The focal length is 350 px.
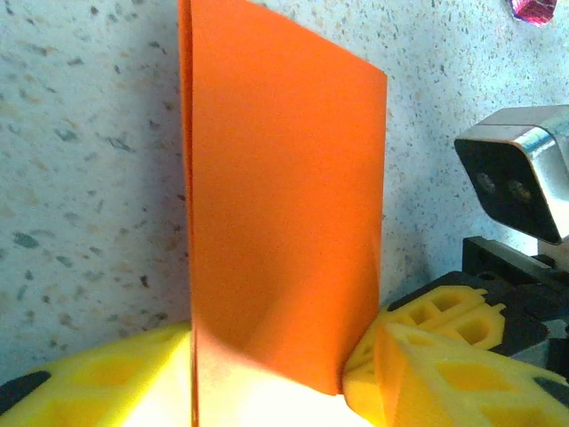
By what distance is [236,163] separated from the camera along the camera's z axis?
3.89 inches

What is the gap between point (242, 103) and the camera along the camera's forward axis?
98 millimetres

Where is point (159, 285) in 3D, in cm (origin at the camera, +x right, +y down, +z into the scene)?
(-3.6, 2.1, 9.8)

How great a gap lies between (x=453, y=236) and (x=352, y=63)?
0.118 metres

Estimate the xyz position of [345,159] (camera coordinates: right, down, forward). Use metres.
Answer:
(0.023, -0.020, 0.129)

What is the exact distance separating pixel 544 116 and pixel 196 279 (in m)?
0.120

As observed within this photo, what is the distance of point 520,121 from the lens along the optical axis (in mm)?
117

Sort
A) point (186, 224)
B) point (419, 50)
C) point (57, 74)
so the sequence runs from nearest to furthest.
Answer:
point (57, 74) → point (186, 224) → point (419, 50)

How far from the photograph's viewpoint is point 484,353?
7.1cm

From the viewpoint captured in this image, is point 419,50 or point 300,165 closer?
point 300,165

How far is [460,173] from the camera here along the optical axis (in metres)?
0.194

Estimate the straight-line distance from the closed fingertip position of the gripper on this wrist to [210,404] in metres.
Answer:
0.032

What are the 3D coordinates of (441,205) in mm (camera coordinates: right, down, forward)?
(84, -4, 184)

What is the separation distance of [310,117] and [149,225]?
0.200 ft

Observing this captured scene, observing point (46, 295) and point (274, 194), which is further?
point (274, 194)

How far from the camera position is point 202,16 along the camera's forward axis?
0.090 meters

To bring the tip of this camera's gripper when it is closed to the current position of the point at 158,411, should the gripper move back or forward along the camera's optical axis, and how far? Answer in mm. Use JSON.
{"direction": "back", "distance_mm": 29}

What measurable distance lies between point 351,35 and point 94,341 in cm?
13.8

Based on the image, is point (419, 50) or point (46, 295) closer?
point (46, 295)

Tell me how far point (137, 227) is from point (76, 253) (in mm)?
16

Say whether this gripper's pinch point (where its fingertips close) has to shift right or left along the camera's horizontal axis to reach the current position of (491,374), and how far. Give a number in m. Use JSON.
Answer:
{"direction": "right", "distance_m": 0.038}

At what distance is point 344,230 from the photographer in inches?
5.20

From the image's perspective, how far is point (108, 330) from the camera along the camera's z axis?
91 millimetres

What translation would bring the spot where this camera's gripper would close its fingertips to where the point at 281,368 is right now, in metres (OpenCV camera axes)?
(-0.002, 0.018, 0.024)

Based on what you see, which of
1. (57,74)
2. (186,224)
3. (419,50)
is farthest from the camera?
(419,50)

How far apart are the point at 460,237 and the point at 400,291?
60 millimetres

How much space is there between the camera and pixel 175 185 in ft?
0.326
